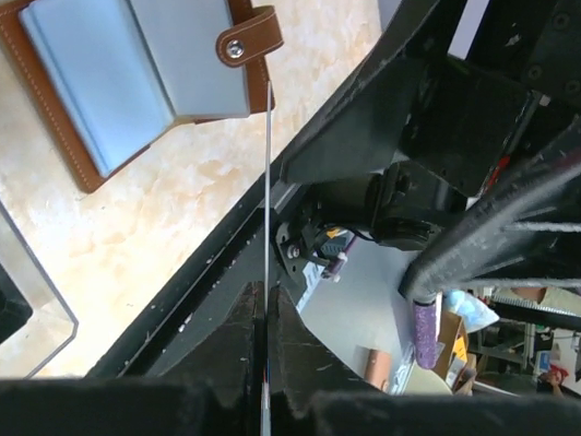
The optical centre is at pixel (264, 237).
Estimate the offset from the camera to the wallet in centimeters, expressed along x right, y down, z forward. (-7.6, -11.4, 28.5)
